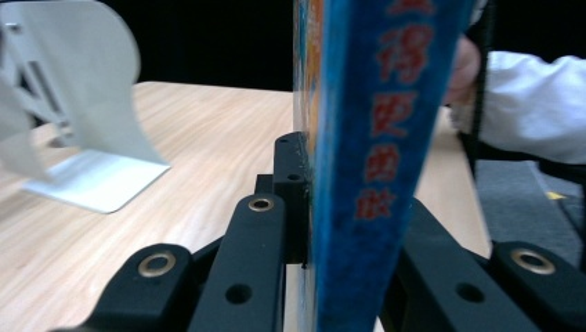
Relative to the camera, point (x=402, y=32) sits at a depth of 3.5 cm.
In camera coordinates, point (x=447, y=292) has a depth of 5.2 cm.
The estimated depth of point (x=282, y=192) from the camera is 8.6 cm.
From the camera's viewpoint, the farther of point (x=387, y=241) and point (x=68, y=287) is point (x=68, y=287).
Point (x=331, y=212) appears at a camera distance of 4.9 cm.
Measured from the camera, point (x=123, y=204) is 29.2 cm away.
